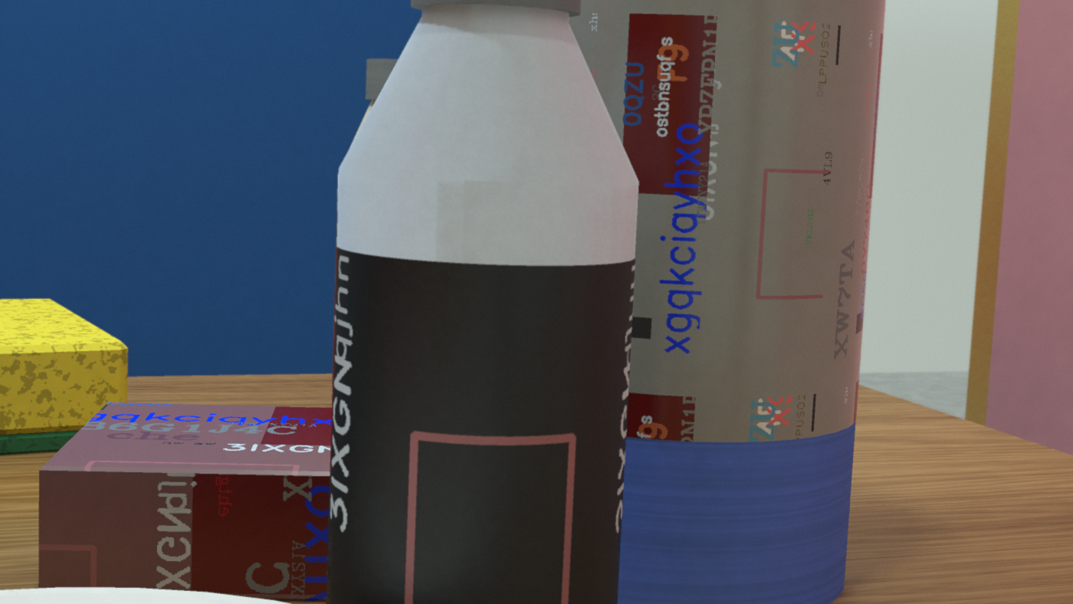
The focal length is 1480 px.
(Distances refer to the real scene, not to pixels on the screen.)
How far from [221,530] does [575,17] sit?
0.132 m

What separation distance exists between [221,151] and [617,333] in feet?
2.268

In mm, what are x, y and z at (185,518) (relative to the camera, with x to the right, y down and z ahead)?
(-75, 46, 316)

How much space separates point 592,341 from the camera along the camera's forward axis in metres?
0.250

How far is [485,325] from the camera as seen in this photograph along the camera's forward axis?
24.2cm

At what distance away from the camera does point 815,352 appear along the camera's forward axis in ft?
1.049

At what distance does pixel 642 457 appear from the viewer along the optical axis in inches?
12.34

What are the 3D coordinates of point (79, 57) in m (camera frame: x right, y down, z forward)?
(-0.269, -0.144, 0.874)

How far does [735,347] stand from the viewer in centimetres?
31.0

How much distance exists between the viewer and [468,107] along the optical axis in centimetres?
24.4

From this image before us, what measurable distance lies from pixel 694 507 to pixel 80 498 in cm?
13.0

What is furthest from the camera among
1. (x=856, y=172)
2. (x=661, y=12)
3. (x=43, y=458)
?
(x=43, y=458)

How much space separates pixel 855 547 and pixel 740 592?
7.6cm

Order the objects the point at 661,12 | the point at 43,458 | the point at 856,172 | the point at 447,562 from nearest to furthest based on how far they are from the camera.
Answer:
the point at 447,562, the point at 661,12, the point at 856,172, the point at 43,458

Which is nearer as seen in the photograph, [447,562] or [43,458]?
[447,562]

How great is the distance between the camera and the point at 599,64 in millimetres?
309

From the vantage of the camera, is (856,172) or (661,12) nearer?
(661,12)

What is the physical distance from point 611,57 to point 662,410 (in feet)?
0.244

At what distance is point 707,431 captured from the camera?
31.2cm

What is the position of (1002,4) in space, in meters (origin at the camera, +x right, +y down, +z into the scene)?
(0.543, -0.346, 1.729)

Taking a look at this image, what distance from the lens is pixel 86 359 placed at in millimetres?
450

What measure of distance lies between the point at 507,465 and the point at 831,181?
11.1 centimetres

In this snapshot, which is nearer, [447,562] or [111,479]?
[447,562]
